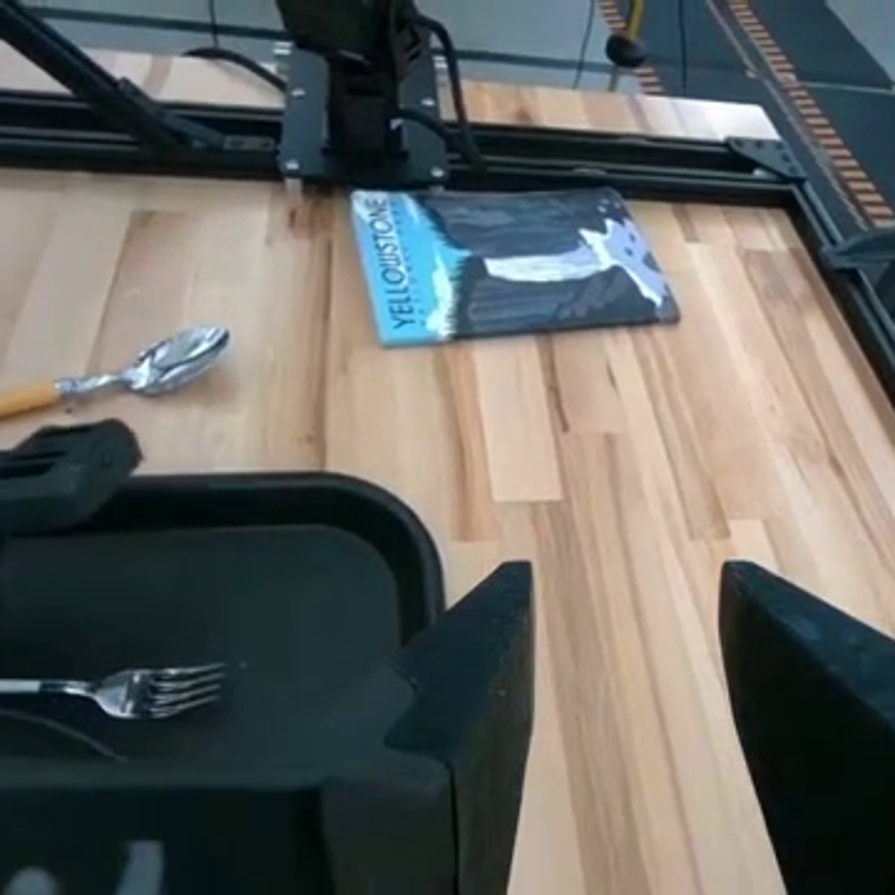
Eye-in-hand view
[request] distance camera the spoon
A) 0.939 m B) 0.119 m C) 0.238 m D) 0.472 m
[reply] D)
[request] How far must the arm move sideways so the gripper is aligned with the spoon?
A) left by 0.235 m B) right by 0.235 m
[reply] A)
